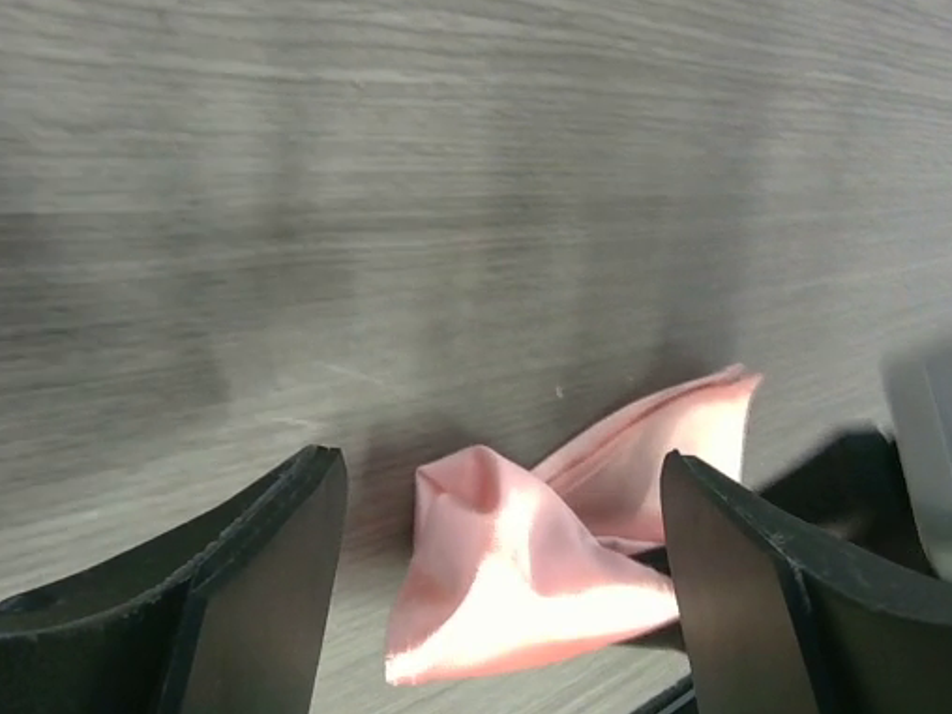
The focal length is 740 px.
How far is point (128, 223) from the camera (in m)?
0.14
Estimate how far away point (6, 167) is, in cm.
12.3
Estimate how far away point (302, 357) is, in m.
0.17
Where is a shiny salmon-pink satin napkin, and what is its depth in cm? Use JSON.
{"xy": [523, 580], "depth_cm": 18.4}
